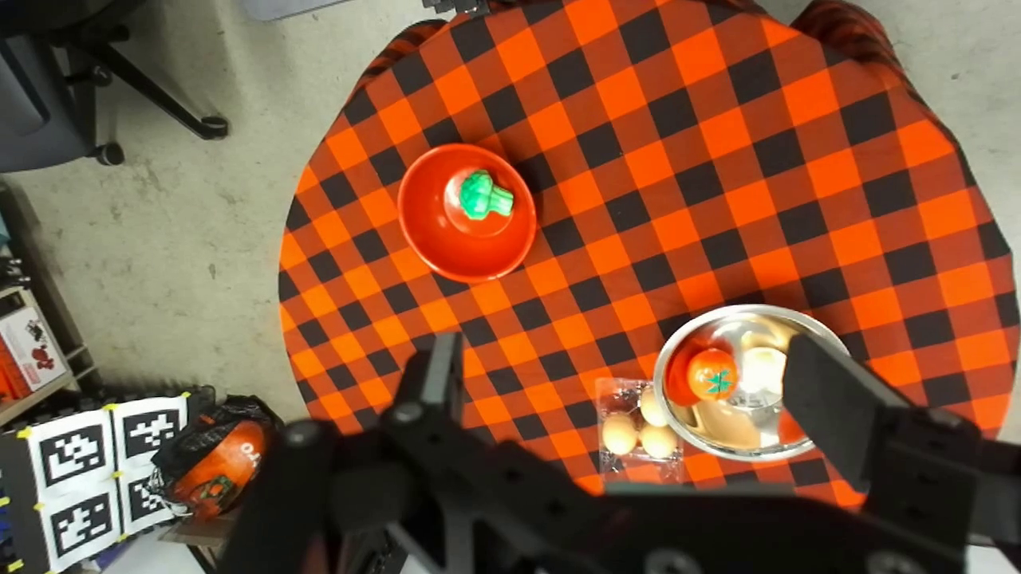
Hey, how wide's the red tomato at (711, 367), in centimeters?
My estimate is 5.5 centimeters.

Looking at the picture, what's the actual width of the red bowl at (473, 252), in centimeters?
I'd estimate 16.1 centimeters.

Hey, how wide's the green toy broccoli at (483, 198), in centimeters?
That'd be about 5.3 centimeters.

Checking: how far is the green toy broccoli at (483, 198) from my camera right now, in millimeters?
I'd say 623 millimeters.

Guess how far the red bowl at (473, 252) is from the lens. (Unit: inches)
Maybe 27.9 inches.

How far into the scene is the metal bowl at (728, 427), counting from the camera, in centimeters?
It's roughly 68.6 centimeters from the lens.

